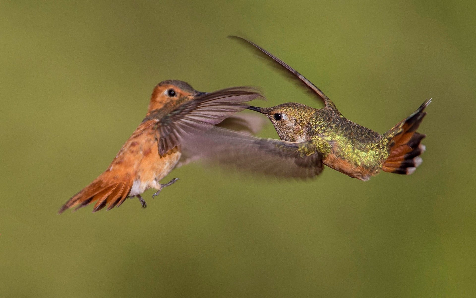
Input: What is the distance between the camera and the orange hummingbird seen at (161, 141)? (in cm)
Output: Around 24 cm.
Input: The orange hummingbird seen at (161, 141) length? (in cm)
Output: Around 10 cm.
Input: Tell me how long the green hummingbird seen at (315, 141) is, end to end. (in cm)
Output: Around 9 cm.
